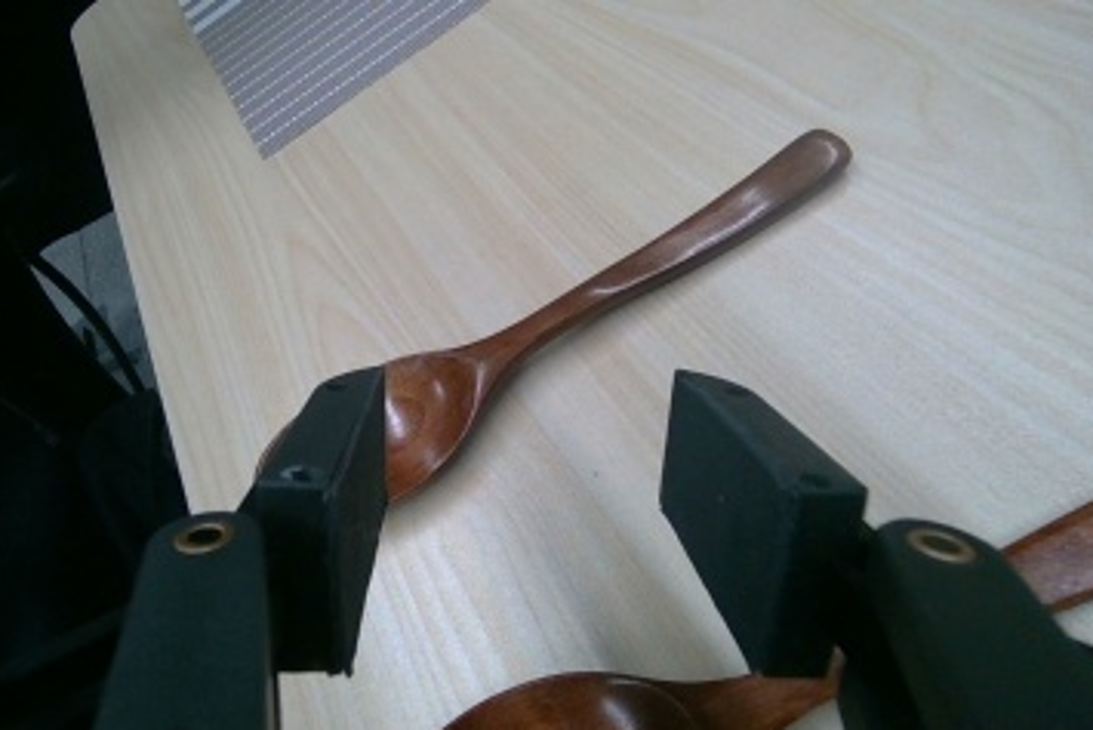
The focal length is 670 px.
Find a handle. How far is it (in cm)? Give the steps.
Pixel: (798, 170)
Edges: (504, 361), (843, 142)
Apparent size = √((843 - 504)² + (361 - 142)²) = 404 px
Physical size ≈ 10.8 cm
Depth = focal length · physical size / apparent size = 670 · 10.8 / 404 = 17.9 cm
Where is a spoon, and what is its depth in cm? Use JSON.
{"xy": [577, 703], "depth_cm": 13.2}
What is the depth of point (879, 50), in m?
0.198
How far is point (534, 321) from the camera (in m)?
0.182
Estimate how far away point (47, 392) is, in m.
0.493
